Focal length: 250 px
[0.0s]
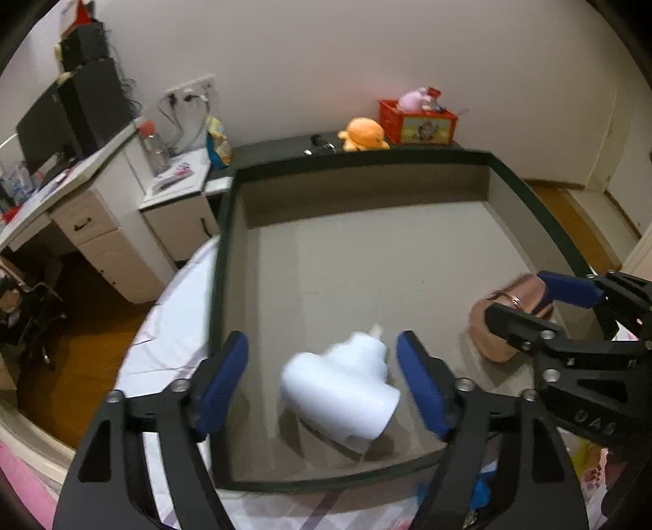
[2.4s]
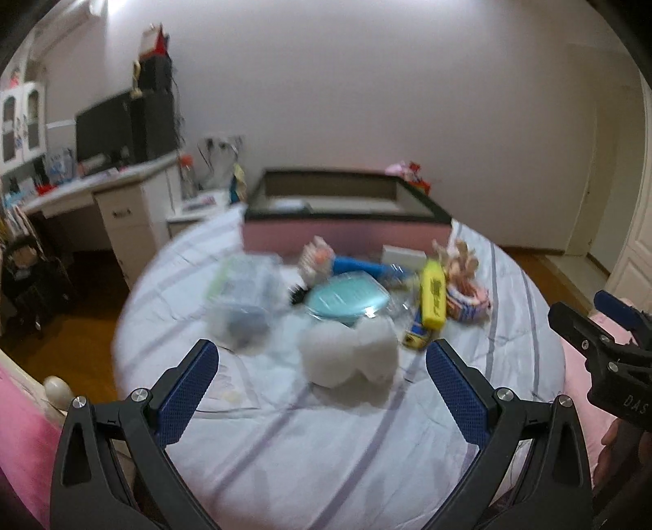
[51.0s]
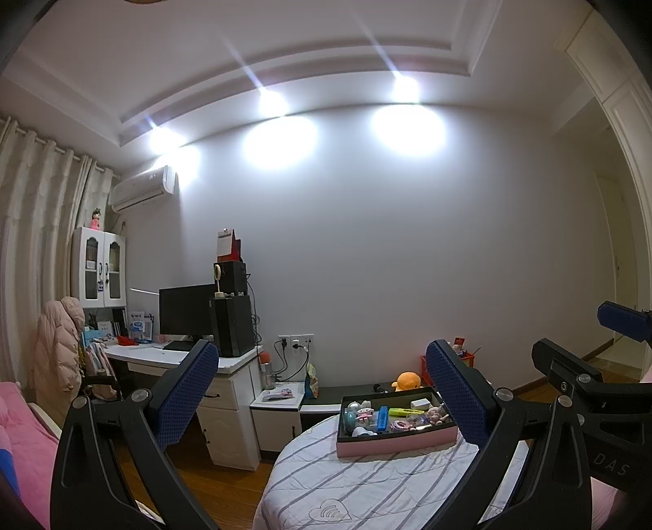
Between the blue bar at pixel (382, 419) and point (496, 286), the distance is 153.7 centimeters.
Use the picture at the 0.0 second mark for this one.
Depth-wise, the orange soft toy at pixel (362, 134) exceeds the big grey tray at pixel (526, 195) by 65.4 centimeters.
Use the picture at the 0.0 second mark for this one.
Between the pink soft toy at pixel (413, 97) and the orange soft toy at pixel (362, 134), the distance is 33.4 centimeters.
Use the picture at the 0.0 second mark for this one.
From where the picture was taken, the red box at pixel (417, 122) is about 87.5 centimeters away.
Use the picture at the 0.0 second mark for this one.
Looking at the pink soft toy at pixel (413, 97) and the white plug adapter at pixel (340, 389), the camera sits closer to the white plug adapter.
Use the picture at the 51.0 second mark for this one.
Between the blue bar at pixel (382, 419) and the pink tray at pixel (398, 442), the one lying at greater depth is the blue bar.
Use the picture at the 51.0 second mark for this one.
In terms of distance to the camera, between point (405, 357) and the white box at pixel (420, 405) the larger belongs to point (405, 357).
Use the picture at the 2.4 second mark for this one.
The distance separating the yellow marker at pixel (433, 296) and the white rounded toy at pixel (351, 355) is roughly 11.2 centimeters.
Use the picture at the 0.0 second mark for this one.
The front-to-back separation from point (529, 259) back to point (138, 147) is 56.5 centimeters.
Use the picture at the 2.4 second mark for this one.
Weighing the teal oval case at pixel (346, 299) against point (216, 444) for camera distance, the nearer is point (216, 444).
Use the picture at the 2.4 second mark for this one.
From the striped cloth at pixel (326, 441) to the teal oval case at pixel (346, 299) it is 11.0 centimeters.
